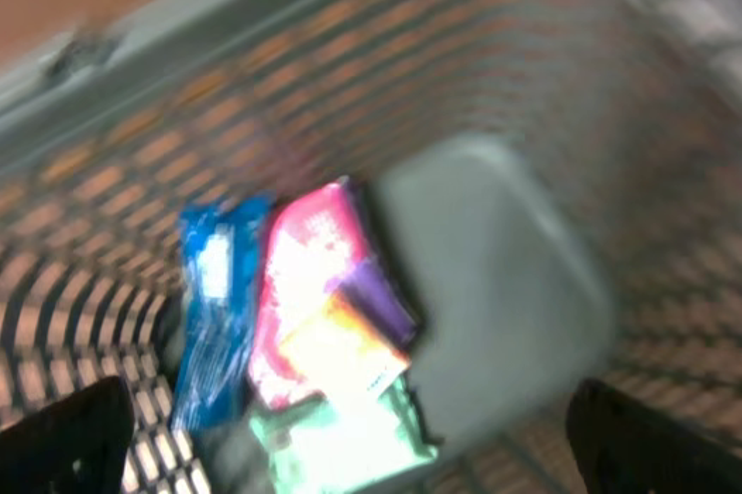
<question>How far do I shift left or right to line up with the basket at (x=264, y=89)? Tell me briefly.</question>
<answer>Close to 0.043 m to the left.</answer>
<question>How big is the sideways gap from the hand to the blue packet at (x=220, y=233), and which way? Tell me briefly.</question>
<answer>For the blue packet: 0.087 m to the left.</answer>
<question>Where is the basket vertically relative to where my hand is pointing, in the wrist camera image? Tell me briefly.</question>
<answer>About 0.038 m up.</answer>
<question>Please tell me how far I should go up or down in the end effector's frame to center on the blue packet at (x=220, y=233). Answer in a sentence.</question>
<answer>Move 0.062 m down.</answer>
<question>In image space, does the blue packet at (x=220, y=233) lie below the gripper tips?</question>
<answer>No.</answer>
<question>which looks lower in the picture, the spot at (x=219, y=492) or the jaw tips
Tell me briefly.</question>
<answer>In the picture, the spot at (x=219, y=492) appears lower than the jaw tips.</answer>
